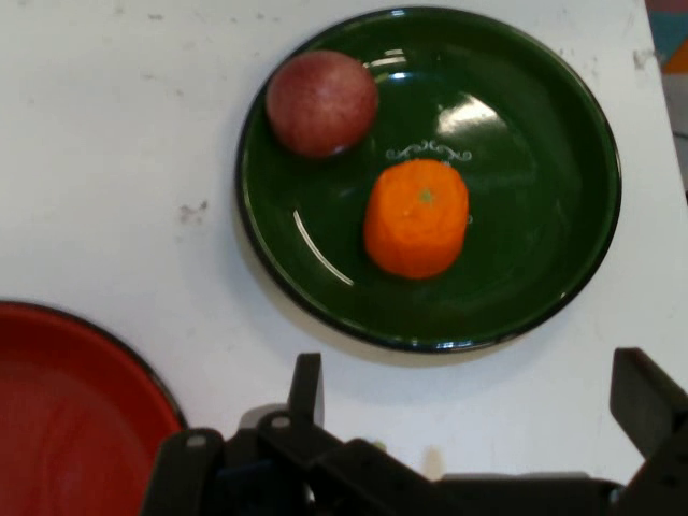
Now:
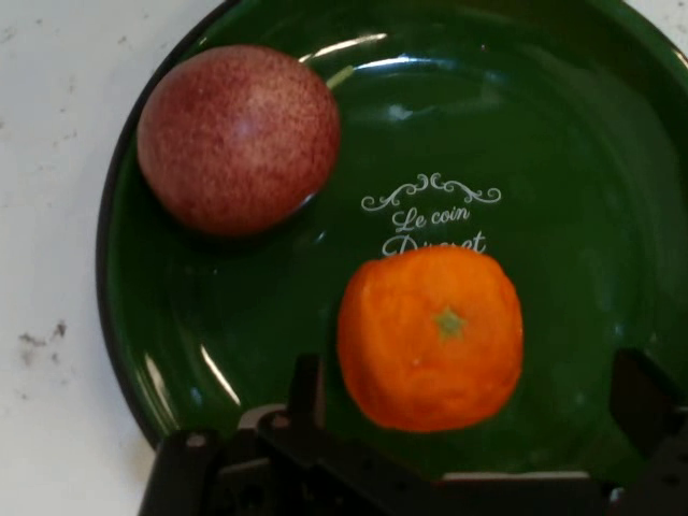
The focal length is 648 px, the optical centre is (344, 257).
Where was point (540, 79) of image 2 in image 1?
[500, 91]
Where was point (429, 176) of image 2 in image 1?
[428, 141]
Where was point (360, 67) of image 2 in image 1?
[393, 77]
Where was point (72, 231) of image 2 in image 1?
[216, 154]
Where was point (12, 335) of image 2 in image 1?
[175, 205]
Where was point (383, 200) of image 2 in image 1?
[399, 153]
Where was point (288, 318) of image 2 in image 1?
[336, 211]
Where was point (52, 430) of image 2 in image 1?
[195, 258]
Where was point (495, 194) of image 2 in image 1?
[467, 155]
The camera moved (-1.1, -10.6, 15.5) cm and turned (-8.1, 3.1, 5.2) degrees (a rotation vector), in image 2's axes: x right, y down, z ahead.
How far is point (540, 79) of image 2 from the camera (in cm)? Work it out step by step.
Match in image 1: (500, 91)
Lens distortion: small
With the camera's turn undone = (500, 91) rotated by (8.1, -3.1, -5.2) degrees = (450, -21)
Parallax in y = -21 - 79 = -100 px
Pixels from centre = -21 - 257 = -278 px
Depth = (focal length * move down - pixels from centre * move ahead) / parallax = (648 * (-10.6) - (-278) * 15.5) / (-100) = (-6868.8 - (-4309)) / (-100) = -2559.8 / (-100) = 25.6 cm
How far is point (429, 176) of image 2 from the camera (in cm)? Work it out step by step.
Match in image 1: (428, 141)
Lens distortion: small
With the camera's turn undone = (428, 141) rotated by (8.1, -3.1, -5.2) degrees = (380, 38)
Parallax in y = 38 - 176 = -138 px
Pixels from centre = 38 - 257 = -219 px
Depth = (focal length * move down - pixels from centre * move ahead) / parallax = (648 * (-10.6) - (-219) * 15.5) / (-138) = (-6868.8 - (-3394.5)) / (-138) = -3474.3 / (-138) = 25.2 cm
